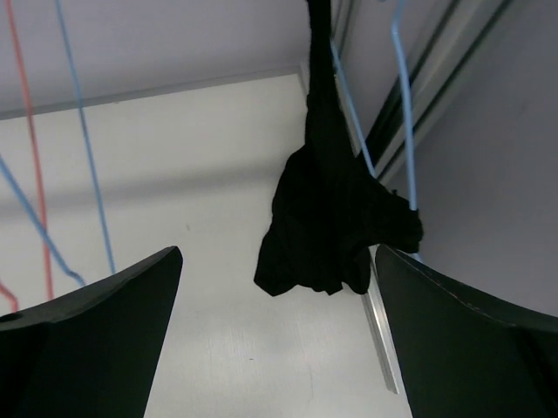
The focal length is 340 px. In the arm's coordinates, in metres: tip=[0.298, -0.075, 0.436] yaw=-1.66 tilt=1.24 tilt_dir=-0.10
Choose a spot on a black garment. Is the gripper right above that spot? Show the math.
Black garment: pixel (332, 211)
Where the gripper would land: (270, 315)
Error right in the image ≈ 0.080 m
Error up in the image ≈ 0.124 m
Image right, in the arm's axes = (cos(yaw), sin(yaw)) = (cos(-1.66), sin(-1.66)) = (-0.089, -0.996)
Image up, in the arm's axes = (-sin(yaw), cos(yaw)) = (0.996, -0.089)
Move = error right × image right + error up × image up = 0.080 × (-0.089, -0.996) + 0.124 × (0.996, -0.089) = (0.116, -0.091) m
Goal = tip + move = (0.298, -0.075) + (0.116, -0.091) = (0.414, -0.166) m
Distance to move = √(0.116² + (-0.091)²) = 0.147 m
Lined up (within 0.02 m)? 0.147 ≥ 0.02, so no
